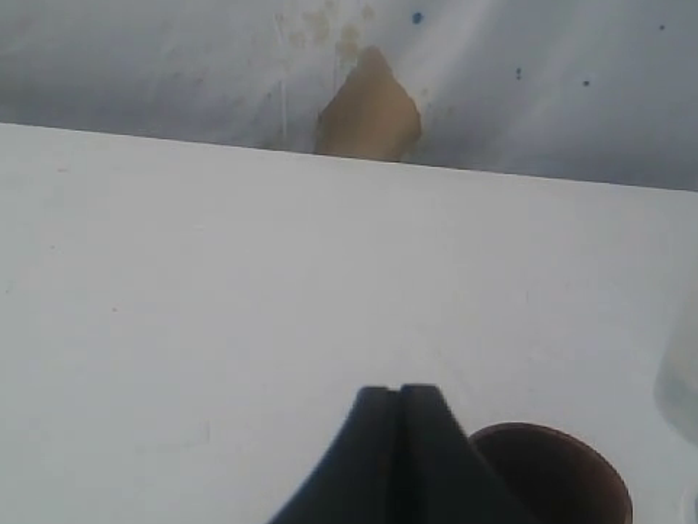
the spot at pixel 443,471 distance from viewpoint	8.8 cm.
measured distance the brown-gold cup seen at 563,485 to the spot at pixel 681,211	48.0 cm.
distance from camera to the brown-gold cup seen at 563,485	28.4 cm.
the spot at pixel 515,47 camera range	70.2 cm.
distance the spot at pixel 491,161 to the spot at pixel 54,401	52.3 cm.
